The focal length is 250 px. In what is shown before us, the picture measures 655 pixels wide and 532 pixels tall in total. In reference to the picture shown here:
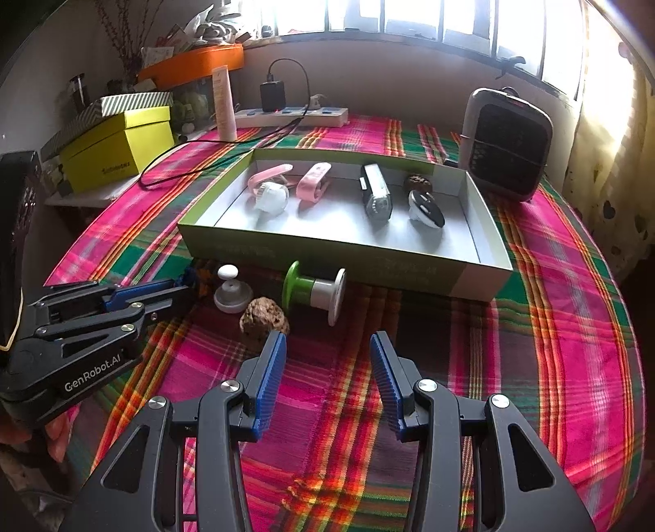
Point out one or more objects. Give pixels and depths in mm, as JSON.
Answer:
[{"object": "walnut", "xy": [264, 318], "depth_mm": 130}]

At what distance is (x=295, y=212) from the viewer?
22.6cm

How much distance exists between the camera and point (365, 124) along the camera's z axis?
0.43m

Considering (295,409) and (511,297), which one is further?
(511,297)

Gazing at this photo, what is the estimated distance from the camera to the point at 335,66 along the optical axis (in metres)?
0.46

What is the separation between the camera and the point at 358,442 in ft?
0.35

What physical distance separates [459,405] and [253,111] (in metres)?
0.59

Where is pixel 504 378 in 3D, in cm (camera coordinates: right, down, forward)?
(11.4, 6.7, 12.0)

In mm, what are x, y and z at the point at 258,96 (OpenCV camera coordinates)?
(-183, -490, 549)

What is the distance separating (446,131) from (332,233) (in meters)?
0.46

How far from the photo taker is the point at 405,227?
210 millimetres

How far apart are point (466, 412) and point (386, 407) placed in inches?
1.19

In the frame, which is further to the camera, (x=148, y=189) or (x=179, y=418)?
(x=148, y=189)

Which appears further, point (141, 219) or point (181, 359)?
point (141, 219)

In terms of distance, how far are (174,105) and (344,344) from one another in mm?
682

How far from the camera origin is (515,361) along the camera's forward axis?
0.13 m

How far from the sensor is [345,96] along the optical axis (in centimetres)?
51.6

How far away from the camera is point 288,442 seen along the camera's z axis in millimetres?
107
